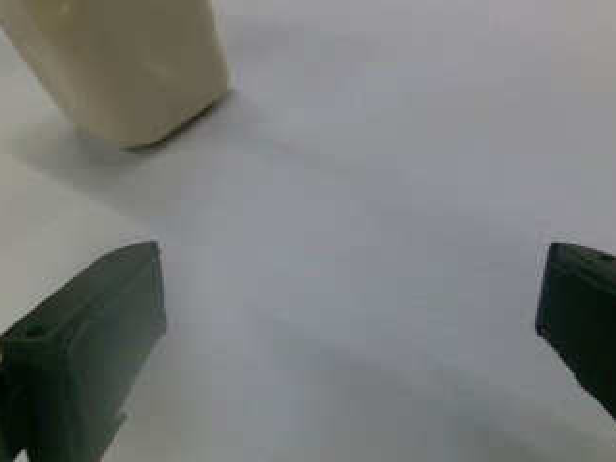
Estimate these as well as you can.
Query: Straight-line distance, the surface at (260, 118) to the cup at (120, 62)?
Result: The estimated distance from the cup at (120, 62) to the surface at (260, 118) is 73 millimeters.
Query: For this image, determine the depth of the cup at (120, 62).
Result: The z-distance from the camera to the cup at (120, 62) is 183 millimeters.
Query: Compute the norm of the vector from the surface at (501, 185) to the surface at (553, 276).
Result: The surface at (501, 185) and the surface at (553, 276) sit about 107 millimeters from each other.
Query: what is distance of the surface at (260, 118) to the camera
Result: The depth of the surface at (260, 118) is 226 millimeters.
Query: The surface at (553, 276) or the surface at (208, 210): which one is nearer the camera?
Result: Of the surface at (553, 276) and the surface at (208, 210), the shallower in depth is the surface at (553, 276).
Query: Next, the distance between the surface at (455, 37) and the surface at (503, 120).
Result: Taking depth into account, the surface at (455, 37) and the surface at (503, 120) are 87 millimeters apart.
